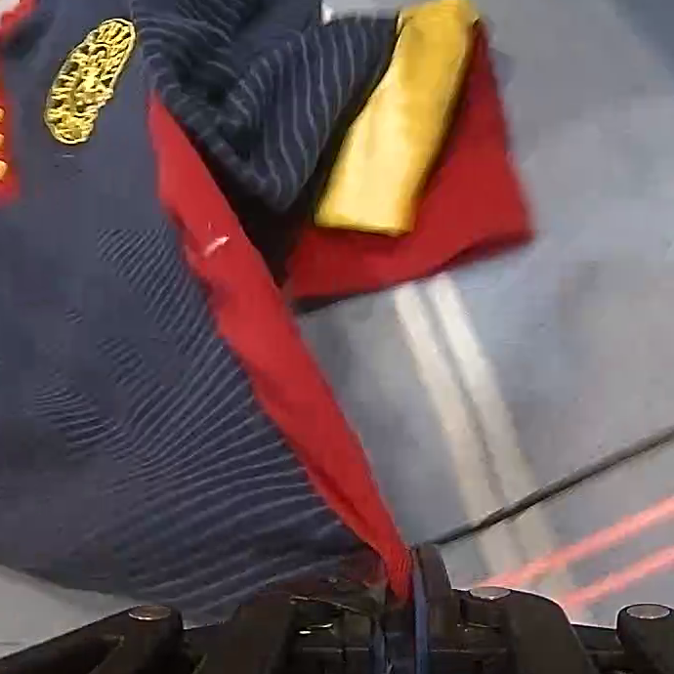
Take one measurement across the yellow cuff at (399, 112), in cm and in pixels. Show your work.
Real size ≈ 3.5 cm
Edges: (367, 100), (448, 131)
Size in pixels = sqrt((448 - 367)^2 + (131 - 100)^2) = 87 px
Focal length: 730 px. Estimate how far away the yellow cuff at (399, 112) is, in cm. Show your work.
Distance from the camera = focal length * real size / size in pixels = 730 * 3.5 / 87 = 29.4 cm
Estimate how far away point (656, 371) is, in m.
0.25
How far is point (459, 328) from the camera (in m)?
0.28
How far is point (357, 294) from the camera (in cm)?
29.4
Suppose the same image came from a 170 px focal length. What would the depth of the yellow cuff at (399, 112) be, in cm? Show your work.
Distance from the camera = focal length * real size / size in pixels = 170 * 3.5 / 87 = 6.8 cm
